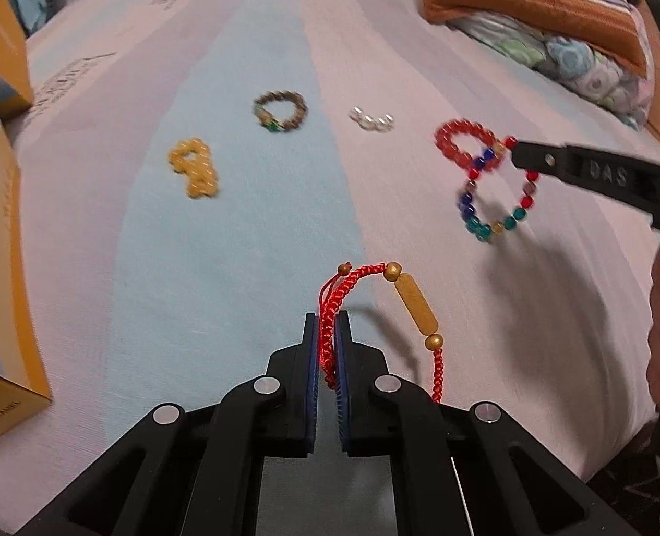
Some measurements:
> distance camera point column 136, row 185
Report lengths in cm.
Approximately 18.8 cm.
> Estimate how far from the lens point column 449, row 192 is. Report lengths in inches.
Depth: 8.9 in.
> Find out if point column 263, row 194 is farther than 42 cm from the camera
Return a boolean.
false
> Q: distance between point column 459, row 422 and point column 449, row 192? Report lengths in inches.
Looks like 7.6 in.
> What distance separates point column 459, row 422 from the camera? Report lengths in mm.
Roughly 69 mm from the viewpoint.
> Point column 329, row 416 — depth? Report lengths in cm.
The camera is 13.6 cm from point column 329, row 416.
